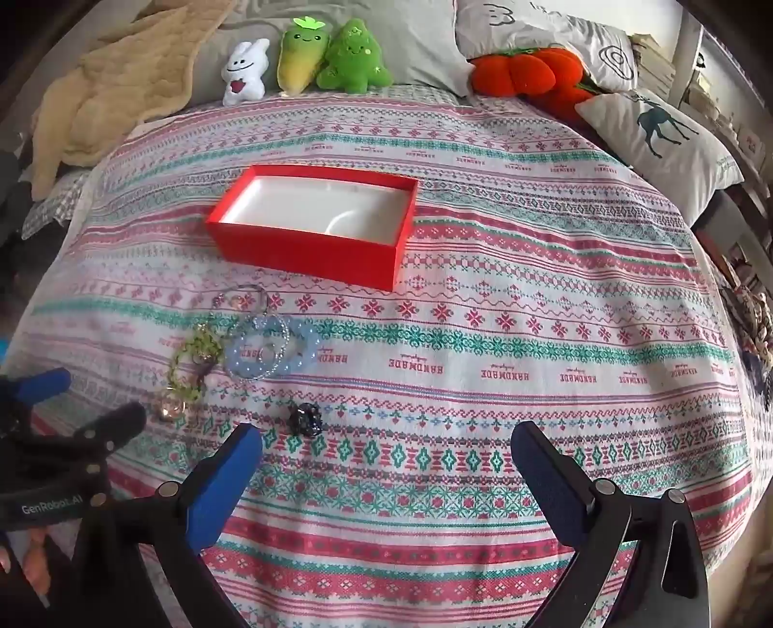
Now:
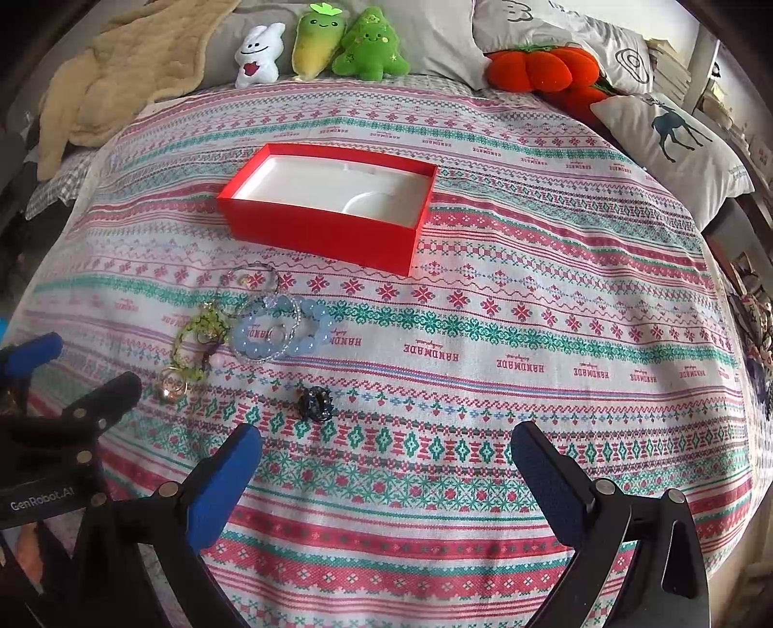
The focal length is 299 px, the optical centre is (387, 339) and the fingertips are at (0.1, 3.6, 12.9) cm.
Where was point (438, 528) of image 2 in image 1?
[427, 535]
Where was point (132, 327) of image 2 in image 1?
[130, 350]
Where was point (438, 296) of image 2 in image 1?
[422, 310]
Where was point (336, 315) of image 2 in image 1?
[323, 333]
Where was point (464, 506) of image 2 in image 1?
[451, 513]
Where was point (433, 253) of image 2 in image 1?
[417, 267]
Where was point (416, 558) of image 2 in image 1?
[406, 564]
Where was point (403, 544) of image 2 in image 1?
[393, 551]
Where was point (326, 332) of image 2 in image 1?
[313, 350]
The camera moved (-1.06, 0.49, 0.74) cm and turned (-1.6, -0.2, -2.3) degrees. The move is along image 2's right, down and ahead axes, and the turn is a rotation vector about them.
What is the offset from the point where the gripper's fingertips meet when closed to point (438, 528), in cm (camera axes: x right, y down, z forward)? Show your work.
Match in image 1: (427, 535)
Lens distortion: too large to triangulate
Depth by eye ≈ 15.5 cm
Right of the camera ≈ 3.1 cm
Down from the camera ≈ 11.6 cm
Offset = (right, down, depth) - fingertips = (3.1, 11.6, 15.5) - (0.1, 3.6, 12.9) = (3.0, 8.0, 2.6) cm
Between the fingers? no
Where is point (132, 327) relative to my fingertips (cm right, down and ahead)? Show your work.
Match in image 1: (130, 350)
Lens distortion: too large to triangulate
Depth by eye ≈ 19.9 cm
Right of the camera ≈ -23.4 cm
Down from the camera ≈ -1.1 cm
Offset = (right, down, depth) - fingertips = (-23.4, -1.1, 19.9) - (0.1, 3.6, 12.9) = (-23.5, -4.7, 7.0) cm
Between the fingers? no
